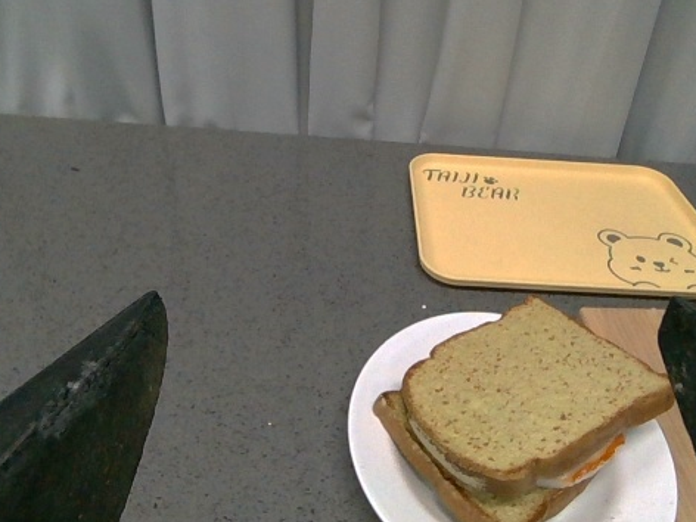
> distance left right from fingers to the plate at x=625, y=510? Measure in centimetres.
14.8 right
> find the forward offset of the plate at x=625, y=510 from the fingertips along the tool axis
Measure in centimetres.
12.6
